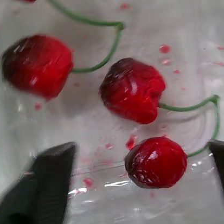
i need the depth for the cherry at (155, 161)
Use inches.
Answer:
3.9 inches
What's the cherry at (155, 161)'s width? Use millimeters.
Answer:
29 millimeters
